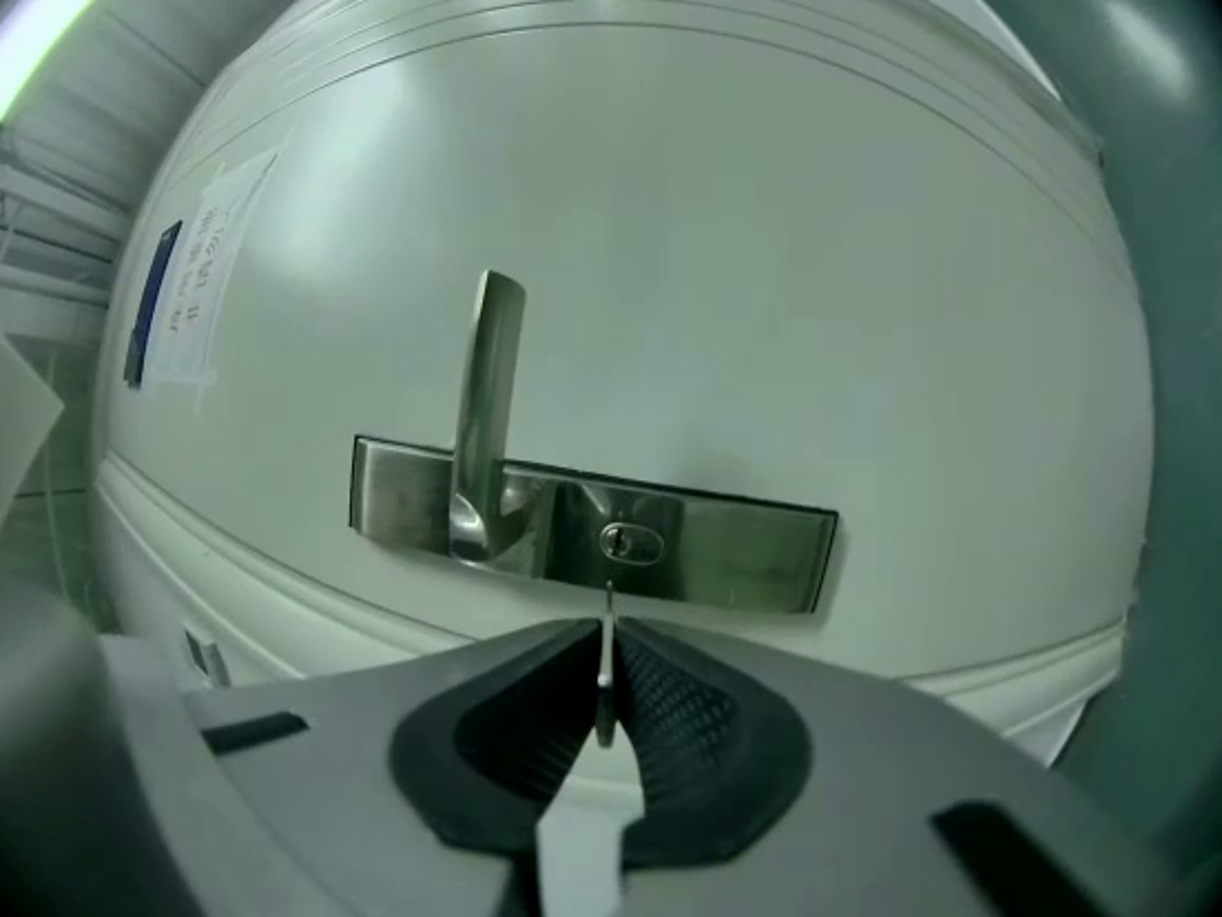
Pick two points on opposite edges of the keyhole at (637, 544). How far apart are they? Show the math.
Real span ≈ 3.7 cm
Edges: (598, 540), (662, 548)
Span in the image = √((662 − 598)² + (548 − 540)²) = 64 px
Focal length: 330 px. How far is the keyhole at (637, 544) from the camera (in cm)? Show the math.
Depth = focal length × real span ÷ span in the image = 330 × 3.7 ÷ 64 = 19.1 cm
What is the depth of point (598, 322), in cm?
19.5
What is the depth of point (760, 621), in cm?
19.5
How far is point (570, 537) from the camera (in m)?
0.189
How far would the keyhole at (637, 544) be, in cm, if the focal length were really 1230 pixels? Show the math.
Depth = focal length × real span ÷ span in the image = 1230 × 3.7 ÷ 64 = 71.1 cm
